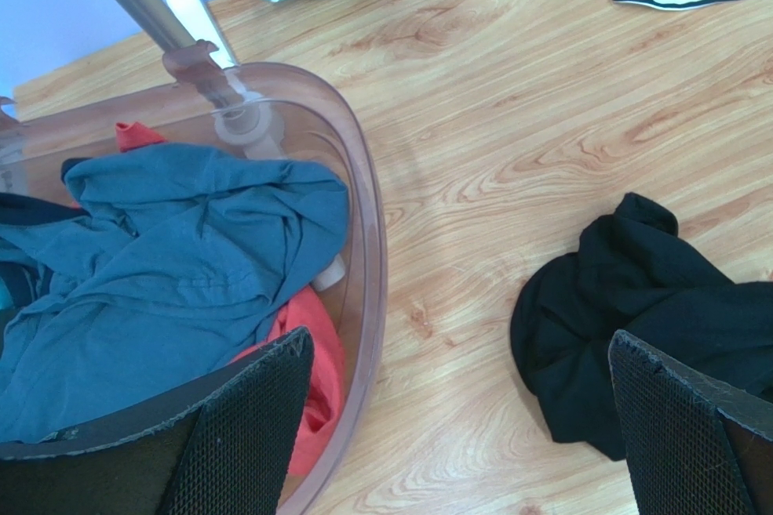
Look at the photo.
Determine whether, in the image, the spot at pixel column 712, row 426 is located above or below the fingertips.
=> below
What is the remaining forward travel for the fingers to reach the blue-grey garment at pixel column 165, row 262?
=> ~178 millimetres
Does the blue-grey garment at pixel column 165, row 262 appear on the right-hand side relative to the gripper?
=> no
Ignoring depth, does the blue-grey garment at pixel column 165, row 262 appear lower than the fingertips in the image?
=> no
